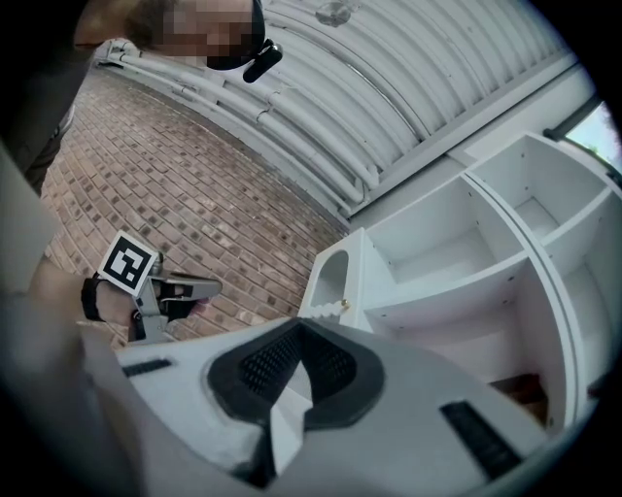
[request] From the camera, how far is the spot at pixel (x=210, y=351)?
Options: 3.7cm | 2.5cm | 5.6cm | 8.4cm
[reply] 5.6cm
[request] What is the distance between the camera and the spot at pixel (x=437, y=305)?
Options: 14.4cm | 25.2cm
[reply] 25.2cm
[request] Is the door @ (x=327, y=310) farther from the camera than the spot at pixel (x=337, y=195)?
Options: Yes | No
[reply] No
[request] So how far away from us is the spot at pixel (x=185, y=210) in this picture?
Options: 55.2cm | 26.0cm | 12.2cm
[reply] 55.2cm
